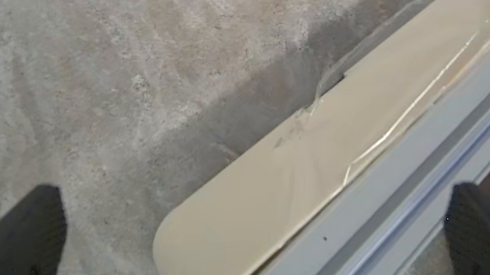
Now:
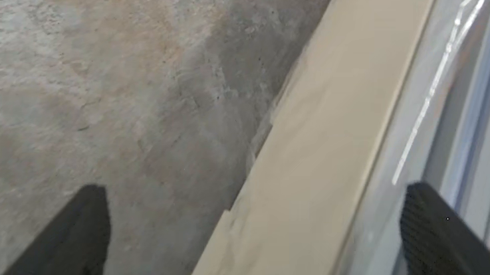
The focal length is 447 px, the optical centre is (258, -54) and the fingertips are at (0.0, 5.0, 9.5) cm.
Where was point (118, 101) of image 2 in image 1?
[241, 21]
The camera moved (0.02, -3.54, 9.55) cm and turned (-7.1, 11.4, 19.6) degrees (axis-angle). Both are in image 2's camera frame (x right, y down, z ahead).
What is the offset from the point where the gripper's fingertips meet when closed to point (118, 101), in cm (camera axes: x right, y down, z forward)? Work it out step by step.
Same point in image 1: (241, 21)
Lens distortion: small
With the camera's turn undone = (241, 21) rotated by (7.1, -11.4, -19.6) degrees = (170, -17)
Disparity in y = -17 - 101 = -118 px
Pixels from centre = -17 - (-54) = 37 px
Depth = (focal length * move down - pixels from centre * move ahead) / disparity = (447 * (-3.54) - 37 * 9.55) / (-118) = (-1582.38 - 353.35) / (-118) = -1935.73 / (-118) = 16.4 cm
Right of the camera ≈ -5.2 cm
Down from the camera ≈ 5.3 cm
From the fingertips = (right, down, depth) - fingertips = (-5.2, 5.3, 16.4) - (0.0, 5.0, 9.5) = (-5.2, 0.3, 6.9) cm
Is that point where the fingertips would close? no
